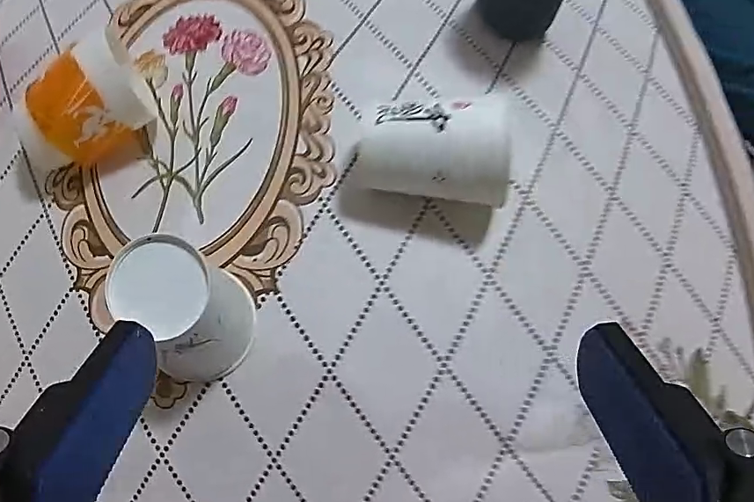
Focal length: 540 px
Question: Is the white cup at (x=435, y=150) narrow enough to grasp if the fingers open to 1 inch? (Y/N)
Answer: N

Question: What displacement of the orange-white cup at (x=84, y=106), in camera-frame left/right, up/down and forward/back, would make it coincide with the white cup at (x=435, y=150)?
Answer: right 7.8 inches, down 1.0 inches, back 0.0 inches

